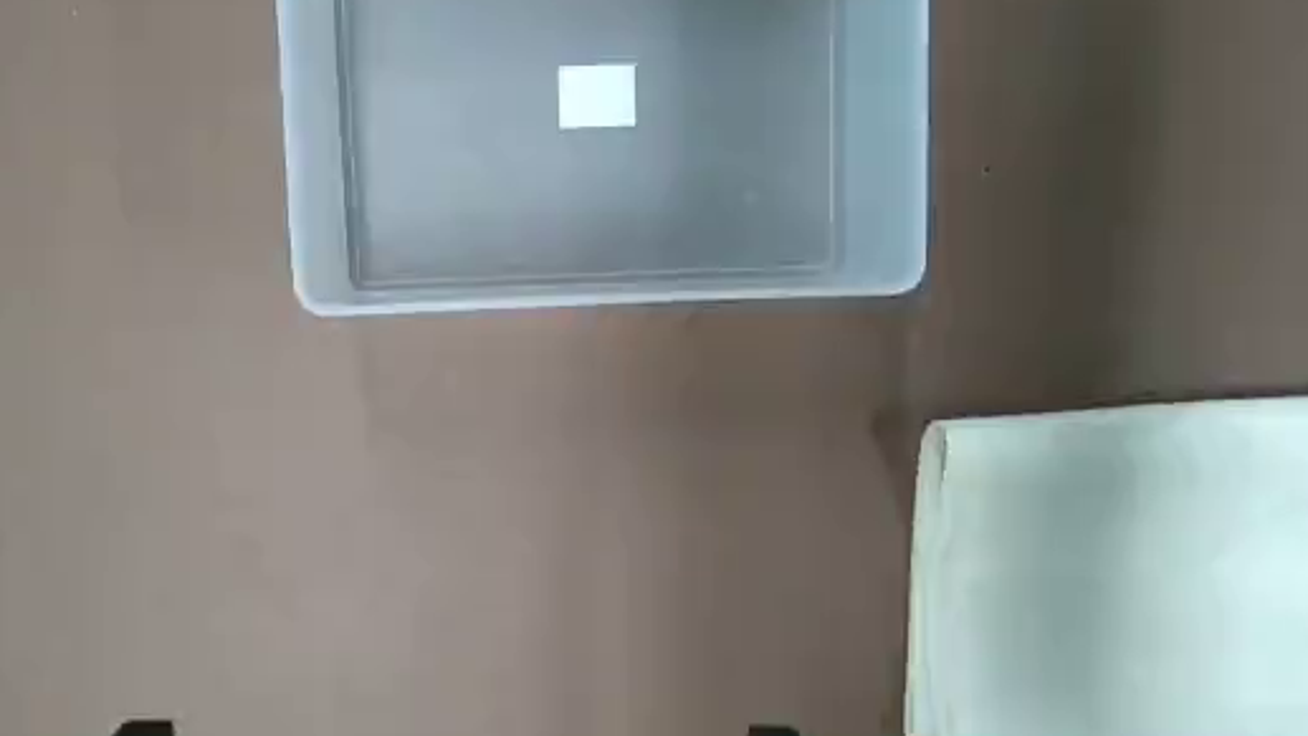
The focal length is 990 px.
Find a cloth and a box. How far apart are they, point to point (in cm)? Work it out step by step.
Cloth: at (1124, 575), depth ≈ 60.5 cm
Box: at (317, 84), depth ≈ 53.8 cm
Gap in the image plane ≈ 56.2 cm
Depth gap = 60.5 − 53.8 = 6.7 cm
Distance = √(gap in the image plane² + depth gap²) = √(56.2² + 6.7²) = 56.6 cm
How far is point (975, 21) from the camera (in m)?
0.578
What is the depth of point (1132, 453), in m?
0.596
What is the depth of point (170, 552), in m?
0.620
